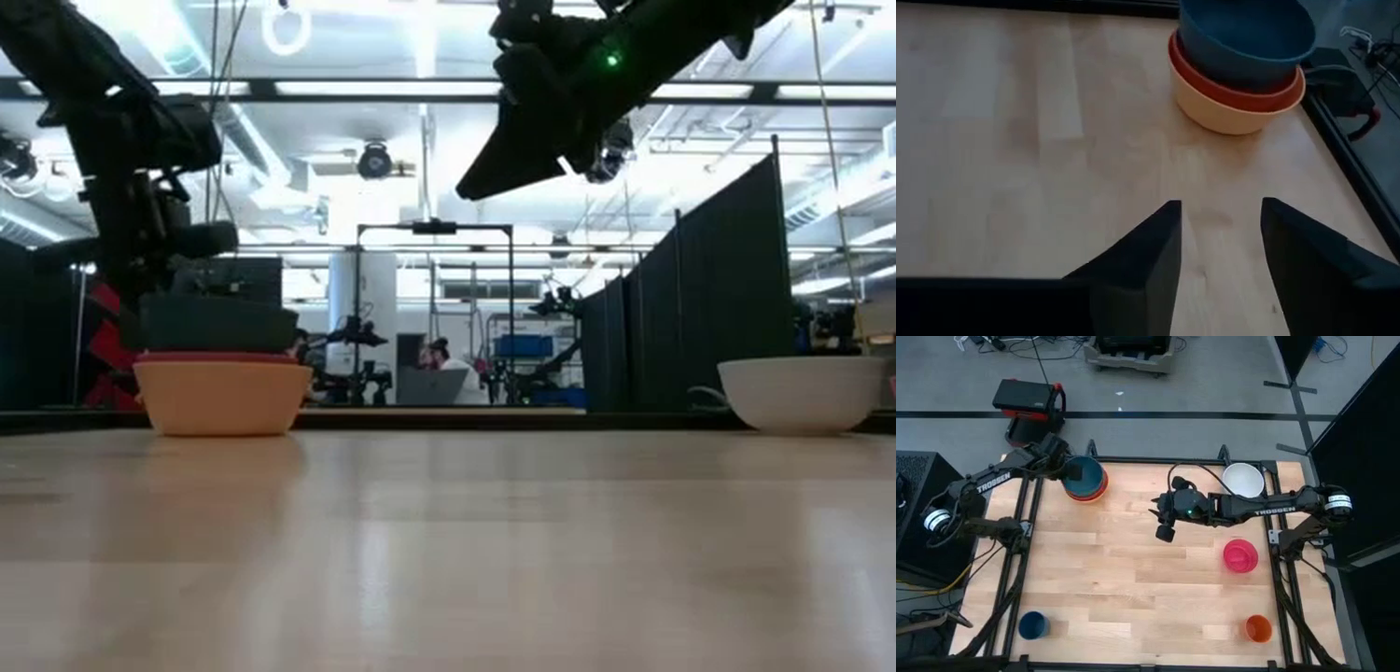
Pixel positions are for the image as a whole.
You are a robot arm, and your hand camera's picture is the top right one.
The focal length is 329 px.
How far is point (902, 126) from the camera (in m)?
0.308
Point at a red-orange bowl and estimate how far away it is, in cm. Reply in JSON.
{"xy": [1196, 79], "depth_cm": 35.7}
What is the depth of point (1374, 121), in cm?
150.9
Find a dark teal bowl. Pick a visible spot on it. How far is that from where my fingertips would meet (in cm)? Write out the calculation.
Where the fingertips would meet: pixel (1220, 210), depth ~ 10.9 cm
Dark teal bowl: pixel (1248, 26), depth ~ 40.2 cm
Ahead = object depth - fingertip depth = 40.2 - 10.9 = 29.3 cm
Right of the fingertips ~ 6.3 cm
Down from the fingertips ~ -17.6 cm
Straight-line distance = sqrt(ahead**2 + right**2 + down**2) = sqrt(29.3**2 + 6.3**2 + (-17.6)**2) = 34.8 cm
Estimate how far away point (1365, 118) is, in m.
1.629
